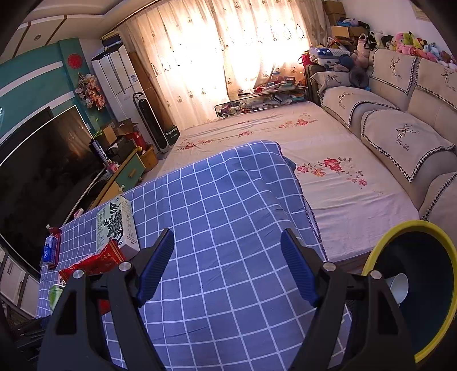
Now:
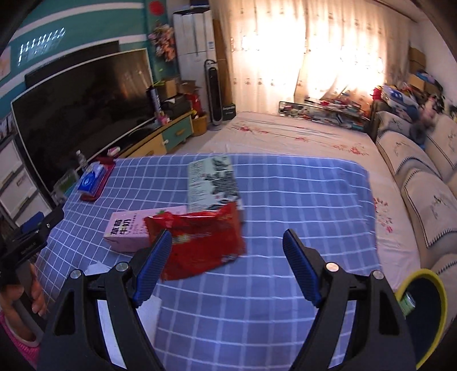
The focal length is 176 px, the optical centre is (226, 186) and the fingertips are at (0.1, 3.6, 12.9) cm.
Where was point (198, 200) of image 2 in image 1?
[100, 246]
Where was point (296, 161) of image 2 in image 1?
[184, 172]
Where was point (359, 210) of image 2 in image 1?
[264, 196]
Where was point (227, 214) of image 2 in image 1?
[107, 254]
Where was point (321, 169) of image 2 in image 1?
[210, 169]
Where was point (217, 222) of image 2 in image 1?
[102, 262]
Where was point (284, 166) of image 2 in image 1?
[170, 184]
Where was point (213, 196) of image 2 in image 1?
[108, 238]
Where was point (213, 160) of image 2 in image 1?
[110, 204]
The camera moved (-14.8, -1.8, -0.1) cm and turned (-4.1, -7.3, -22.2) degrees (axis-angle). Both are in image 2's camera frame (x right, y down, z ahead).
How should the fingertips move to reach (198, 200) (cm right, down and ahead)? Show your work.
Match in image 1: (100, 246)
Lens distortion: too large to triangulate
Estimated depth ~ 24.2 cm
Right of the camera ~ -4.0 cm
Down from the camera ~ 1.9 cm
From the fingertips = (right, down, depth) - fingertips = (-4.0, 1.9, 24.2) - (0.1, 3.6, 12.9) = (-4.1, -1.7, 11.3) cm
Between the fingers? no
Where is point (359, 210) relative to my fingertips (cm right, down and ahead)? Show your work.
Match in image 1: (264, 196)
Lens distortion: too large to triangulate
Estimated depth ~ 23.2 cm
Right of the camera ~ 22.2 cm
Down from the camera ~ 3.9 cm
From the fingertips = (right, down, depth) - fingertips = (22.2, 3.9, 23.2) - (0.1, 3.6, 12.9) = (22.1, 0.3, 10.3) cm
Between the fingers? no
